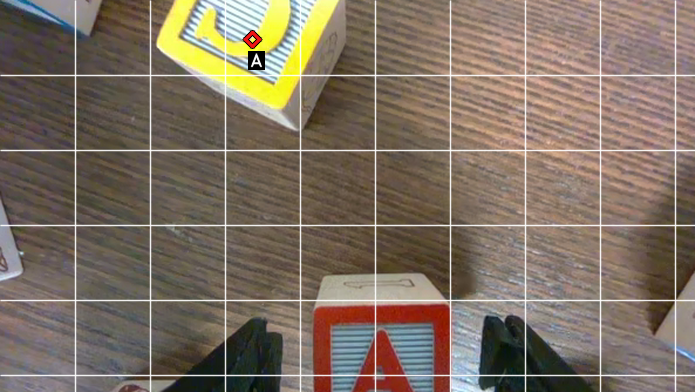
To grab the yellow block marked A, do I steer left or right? left
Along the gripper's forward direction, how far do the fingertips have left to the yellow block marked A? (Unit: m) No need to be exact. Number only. 0.02
